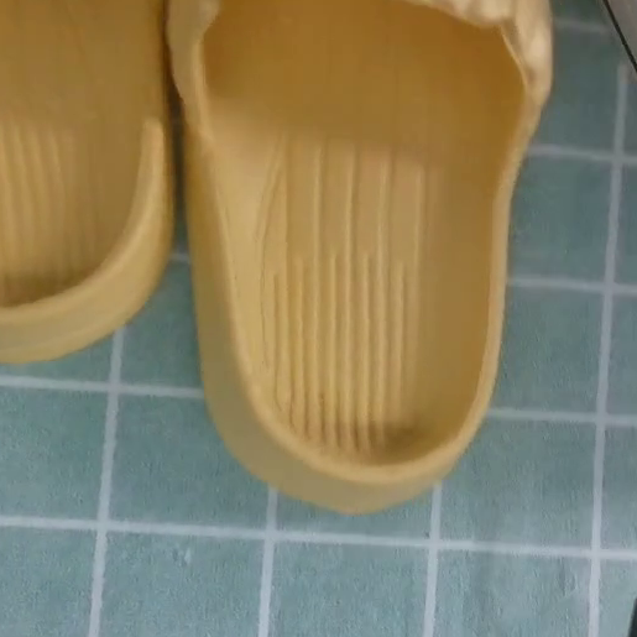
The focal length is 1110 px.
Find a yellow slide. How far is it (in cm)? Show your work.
Pixel: (359, 52)
Edge pixels: (192, 229), (506, 229)
Size in pixels = 506 − 192 = 314 px
True size ≈ 8.5 cm
Distance from the camera = focal length × true size ÷ size in pixels = 1110 × 8.5 ÷ 314 = 30.0 cm
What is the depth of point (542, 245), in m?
0.328
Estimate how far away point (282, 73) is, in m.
0.315
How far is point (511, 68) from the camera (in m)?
0.293
